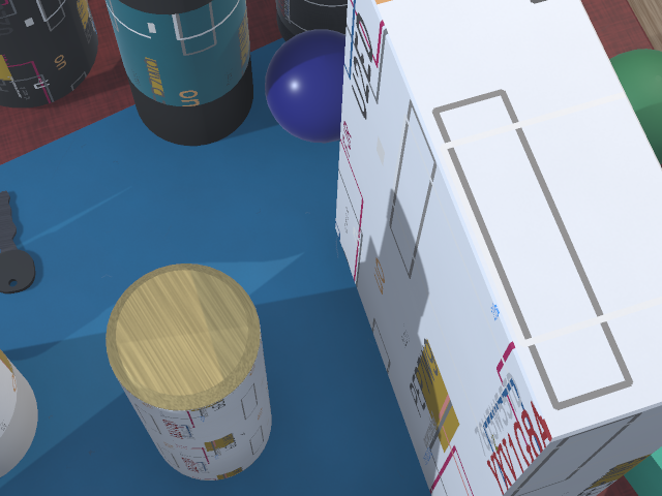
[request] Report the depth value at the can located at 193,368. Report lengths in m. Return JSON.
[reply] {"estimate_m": 0.38}
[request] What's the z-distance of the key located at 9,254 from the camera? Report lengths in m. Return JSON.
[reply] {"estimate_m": 0.54}
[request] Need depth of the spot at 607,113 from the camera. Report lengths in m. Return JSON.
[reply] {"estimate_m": 0.33}
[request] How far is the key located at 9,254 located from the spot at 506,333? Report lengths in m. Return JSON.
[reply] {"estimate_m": 0.31}
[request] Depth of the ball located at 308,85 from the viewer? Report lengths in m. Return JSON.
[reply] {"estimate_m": 0.52}
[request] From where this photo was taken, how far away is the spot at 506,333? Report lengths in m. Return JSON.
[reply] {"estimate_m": 0.30}
